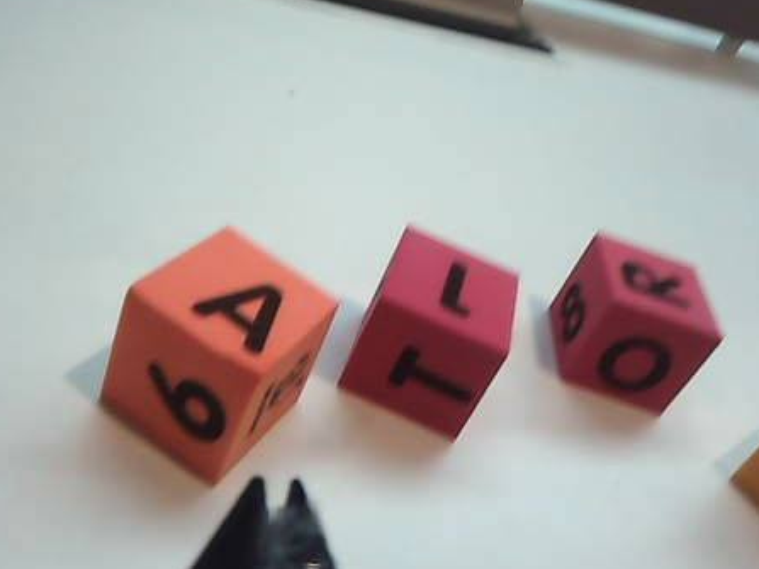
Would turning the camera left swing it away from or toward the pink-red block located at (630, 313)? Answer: away from
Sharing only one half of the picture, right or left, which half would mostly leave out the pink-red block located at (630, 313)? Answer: left
